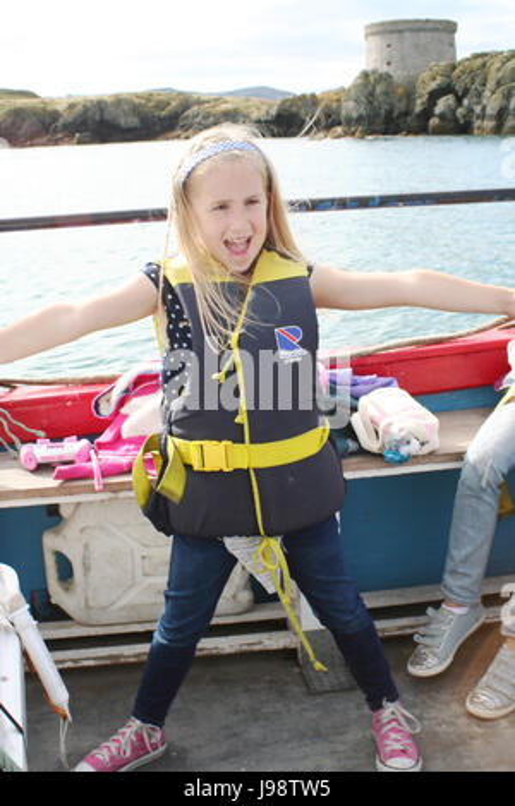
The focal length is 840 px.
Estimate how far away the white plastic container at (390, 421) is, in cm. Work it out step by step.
Edges: (350, 421), (438, 421)
Physical span ≈ 22.1 cm
Apparent span = 438 - 350 = 88 px
Depth = focal length * physical span / apparent span = 840 * 22.1 / 88 = 211.0 cm
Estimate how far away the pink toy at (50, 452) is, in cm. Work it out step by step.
Edges: (18, 458), (91, 445)
Physical span ≈ 18.7 cm
Apparent span = sqrt((91 - 18)^2 + (458 - 445)^2) = 74 px
Depth = focal length * physical span / apparent span = 840 * 18.7 / 74 = 212.3 cm
